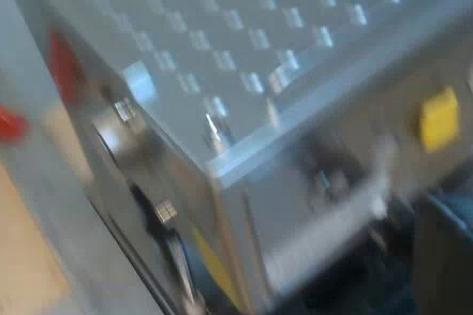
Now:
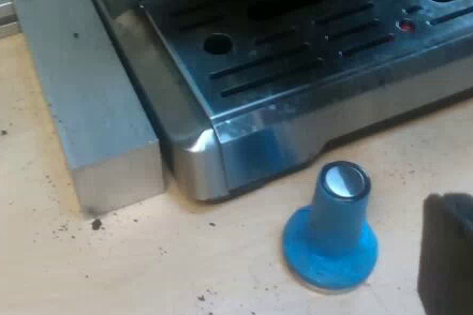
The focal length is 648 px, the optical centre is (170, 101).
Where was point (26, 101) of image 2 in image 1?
out of view
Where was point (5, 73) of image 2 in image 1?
out of view
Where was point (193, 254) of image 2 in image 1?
out of view
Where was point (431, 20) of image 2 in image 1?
hidden
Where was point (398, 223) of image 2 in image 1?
out of view
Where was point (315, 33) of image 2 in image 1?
out of view
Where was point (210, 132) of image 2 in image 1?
out of view
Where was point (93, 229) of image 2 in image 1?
out of view
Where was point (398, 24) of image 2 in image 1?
hidden
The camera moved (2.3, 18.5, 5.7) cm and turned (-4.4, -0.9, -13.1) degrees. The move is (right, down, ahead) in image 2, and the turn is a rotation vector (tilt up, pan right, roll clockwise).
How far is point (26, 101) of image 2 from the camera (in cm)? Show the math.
Same point in image 1: out of view, so can't triangulate
Depth: about 45.6 cm
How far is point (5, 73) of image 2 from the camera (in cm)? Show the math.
Same point in image 1: out of view, so can't triangulate
Depth: about 47.6 cm
